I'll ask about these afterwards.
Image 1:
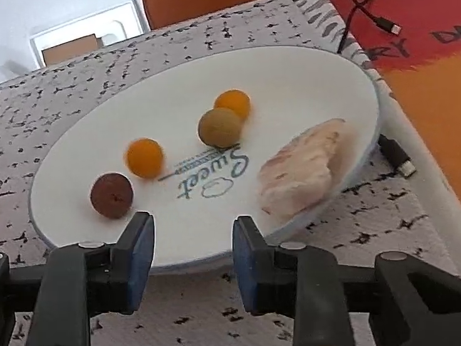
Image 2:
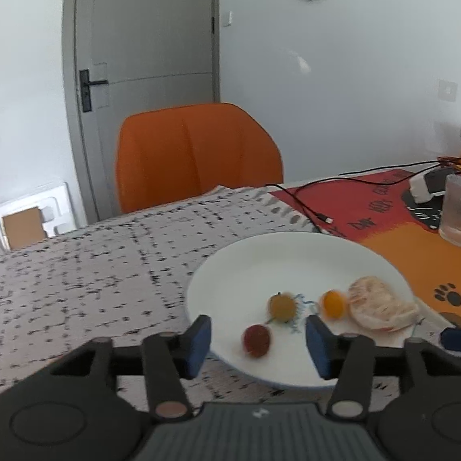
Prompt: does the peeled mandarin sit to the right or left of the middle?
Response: Right

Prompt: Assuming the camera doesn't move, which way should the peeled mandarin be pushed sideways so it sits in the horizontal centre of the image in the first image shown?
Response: Right

